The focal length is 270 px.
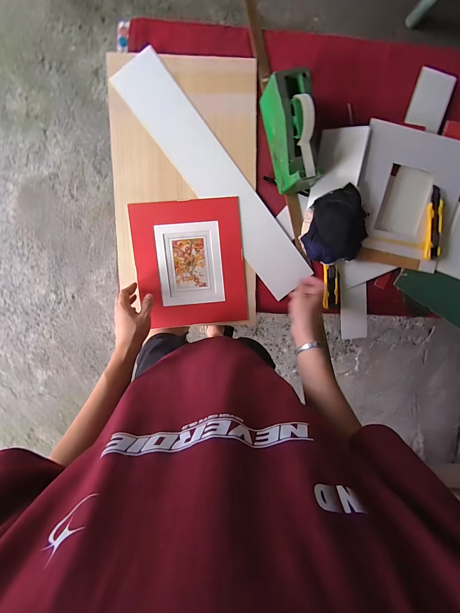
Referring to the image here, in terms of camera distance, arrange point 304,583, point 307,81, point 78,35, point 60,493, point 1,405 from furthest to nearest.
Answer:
point 1,405, point 78,35, point 307,81, point 60,493, point 304,583

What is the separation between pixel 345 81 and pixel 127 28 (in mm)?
472

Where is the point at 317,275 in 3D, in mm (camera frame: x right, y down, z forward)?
(214, -75, 670)

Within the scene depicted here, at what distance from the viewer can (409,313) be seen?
702mm

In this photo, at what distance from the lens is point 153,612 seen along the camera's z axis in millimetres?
160

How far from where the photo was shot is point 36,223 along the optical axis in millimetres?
1296

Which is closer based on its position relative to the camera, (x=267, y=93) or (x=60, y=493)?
(x=60, y=493)

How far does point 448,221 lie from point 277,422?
63.9 centimetres

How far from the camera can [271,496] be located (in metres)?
0.226

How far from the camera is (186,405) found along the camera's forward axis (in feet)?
1.193

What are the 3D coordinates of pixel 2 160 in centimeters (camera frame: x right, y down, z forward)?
(-104.0, -66.8, 125.6)

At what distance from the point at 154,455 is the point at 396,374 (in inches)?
65.37

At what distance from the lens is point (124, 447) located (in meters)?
0.293

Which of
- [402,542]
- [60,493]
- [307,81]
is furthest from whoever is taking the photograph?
[307,81]

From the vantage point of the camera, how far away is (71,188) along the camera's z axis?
4.212ft

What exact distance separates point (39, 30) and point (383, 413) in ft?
8.236

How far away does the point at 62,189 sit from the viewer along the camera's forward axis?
127.6 centimetres

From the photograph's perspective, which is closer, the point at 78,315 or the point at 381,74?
the point at 381,74

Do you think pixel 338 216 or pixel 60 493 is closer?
pixel 60 493

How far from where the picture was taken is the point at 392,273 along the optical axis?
0.674 meters

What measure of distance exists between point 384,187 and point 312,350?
0.410 meters

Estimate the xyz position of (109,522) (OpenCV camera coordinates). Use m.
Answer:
(-0.094, 0.169, 0.214)

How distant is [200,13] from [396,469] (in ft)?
5.989
